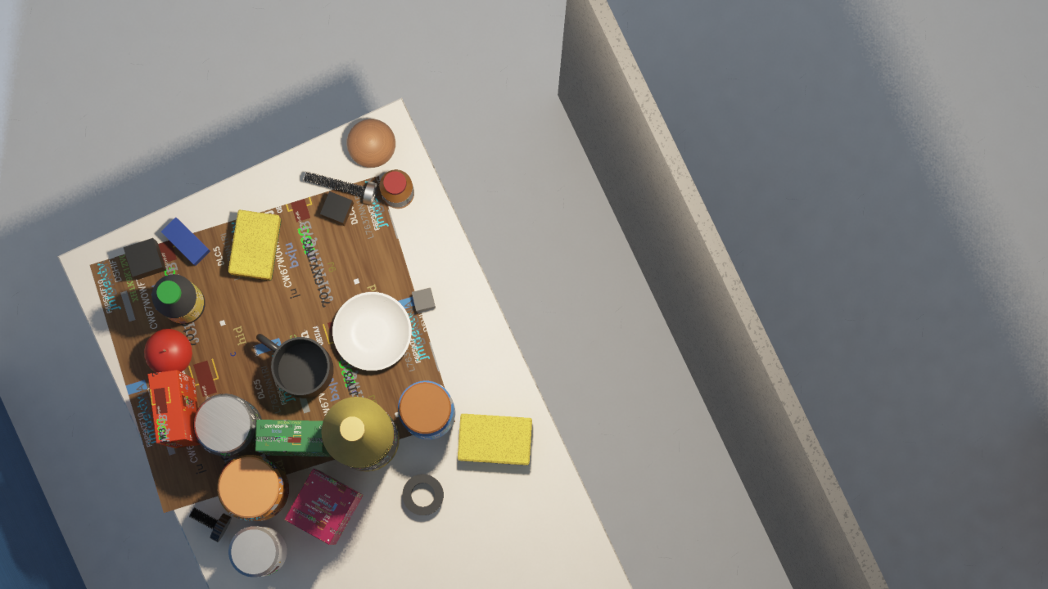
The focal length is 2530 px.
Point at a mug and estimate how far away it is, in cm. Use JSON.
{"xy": [300, 366], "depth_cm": 342.8}
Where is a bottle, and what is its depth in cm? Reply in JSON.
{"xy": [397, 189], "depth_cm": 335.4}
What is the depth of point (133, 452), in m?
4.051
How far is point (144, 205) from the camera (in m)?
4.091
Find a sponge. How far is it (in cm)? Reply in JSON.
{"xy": [494, 439], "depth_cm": 338.9}
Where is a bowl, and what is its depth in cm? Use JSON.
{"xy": [372, 330], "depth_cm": 343.3}
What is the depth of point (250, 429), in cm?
329.8
